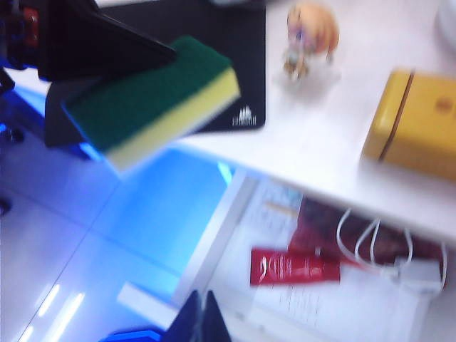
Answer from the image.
real length of the red packet:
12.0cm.
the red packet width (real):
4.1cm.
distance between the open drawer at (x=218, y=236) and the red packet at (x=295, y=267):
11.3cm.
nearest pick (the open drawer, the sponge):
The sponge.
